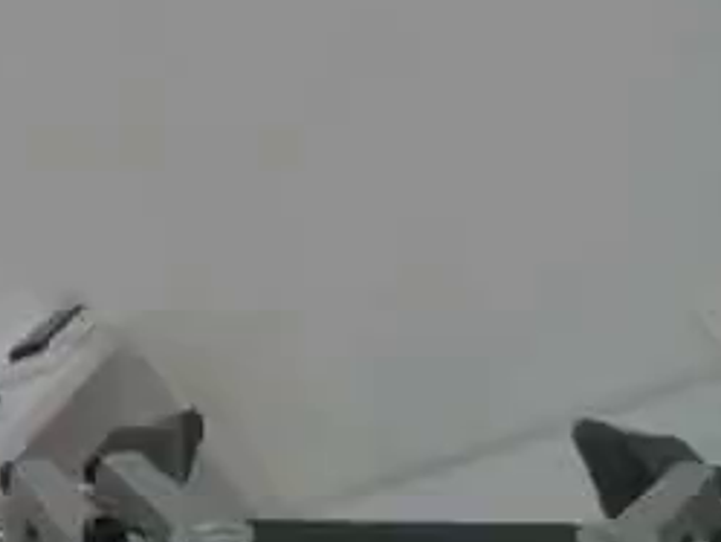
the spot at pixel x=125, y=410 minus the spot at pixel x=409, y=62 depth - 4.8 inches
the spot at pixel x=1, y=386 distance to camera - 27.4 inches
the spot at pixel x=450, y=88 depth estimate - 26.9 inches
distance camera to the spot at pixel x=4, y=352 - 29.0 inches
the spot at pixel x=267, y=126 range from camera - 28.0 inches
